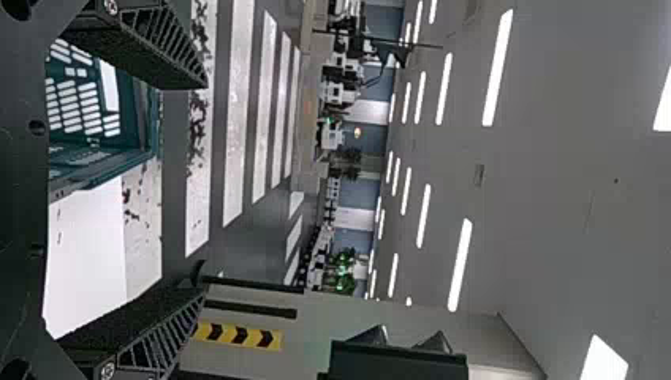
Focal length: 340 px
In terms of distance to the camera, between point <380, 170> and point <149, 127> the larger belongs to point <380, 170>.
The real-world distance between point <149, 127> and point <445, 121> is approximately 597 centimeters.
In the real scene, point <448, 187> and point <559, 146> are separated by 275 centimeters, point to point.
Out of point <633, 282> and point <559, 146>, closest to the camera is point <633, 282>.
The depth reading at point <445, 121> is 590 centimeters.
